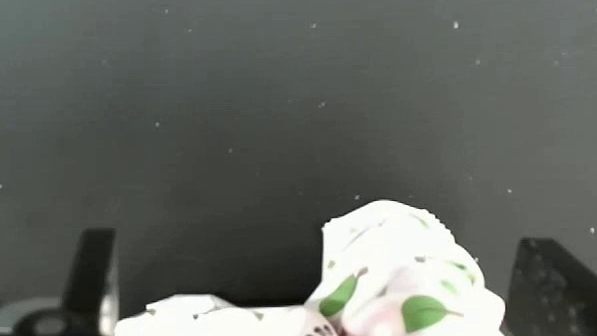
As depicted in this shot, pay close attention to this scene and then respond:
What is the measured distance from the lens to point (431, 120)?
29.2 cm

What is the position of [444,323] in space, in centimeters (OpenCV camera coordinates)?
(4.3, 4.7, 23.1)

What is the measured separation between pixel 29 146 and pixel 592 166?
8.64 inches

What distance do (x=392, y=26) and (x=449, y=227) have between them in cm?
8.7

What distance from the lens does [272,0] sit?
0.265 m

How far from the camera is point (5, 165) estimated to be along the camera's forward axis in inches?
10.54

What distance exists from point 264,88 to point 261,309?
86mm

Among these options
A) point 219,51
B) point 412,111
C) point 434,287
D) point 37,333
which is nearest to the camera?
point 37,333

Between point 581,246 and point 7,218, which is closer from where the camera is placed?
point 7,218

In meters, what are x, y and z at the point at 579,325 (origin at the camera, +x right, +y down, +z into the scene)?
(0.050, 0.029, 0.143)

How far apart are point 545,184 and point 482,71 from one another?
5.6cm

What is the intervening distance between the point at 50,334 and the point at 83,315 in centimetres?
1.2

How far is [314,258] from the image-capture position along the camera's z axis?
0.304 meters

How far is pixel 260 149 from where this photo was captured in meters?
0.284

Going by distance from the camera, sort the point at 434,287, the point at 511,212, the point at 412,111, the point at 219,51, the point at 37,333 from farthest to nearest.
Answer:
the point at 511,212 > the point at 412,111 > the point at 219,51 > the point at 434,287 > the point at 37,333

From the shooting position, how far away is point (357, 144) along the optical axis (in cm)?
29.0

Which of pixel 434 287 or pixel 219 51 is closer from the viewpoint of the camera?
pixel 434 287

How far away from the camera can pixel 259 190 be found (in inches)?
11.40

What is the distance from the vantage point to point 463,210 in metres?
0.308

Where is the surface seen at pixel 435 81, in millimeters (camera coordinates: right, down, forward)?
(50, -32, 287)

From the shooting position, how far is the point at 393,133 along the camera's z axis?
291mm

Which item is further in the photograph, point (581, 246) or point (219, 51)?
point (581, 246)

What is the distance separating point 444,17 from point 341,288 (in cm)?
10.6
